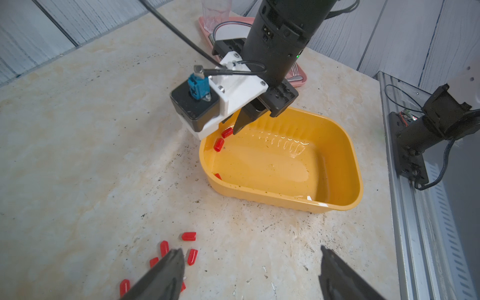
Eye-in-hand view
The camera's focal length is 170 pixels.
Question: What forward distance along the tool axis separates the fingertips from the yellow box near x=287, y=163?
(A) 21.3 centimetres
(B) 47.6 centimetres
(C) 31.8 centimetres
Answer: (A) 21.3 centimetres

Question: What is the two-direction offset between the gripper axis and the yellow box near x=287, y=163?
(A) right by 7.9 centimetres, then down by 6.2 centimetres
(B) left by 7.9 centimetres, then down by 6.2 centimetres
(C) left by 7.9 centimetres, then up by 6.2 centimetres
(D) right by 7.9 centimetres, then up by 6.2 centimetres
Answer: (A) right by 7.9 centimetres, then down by 6.2 centimetres

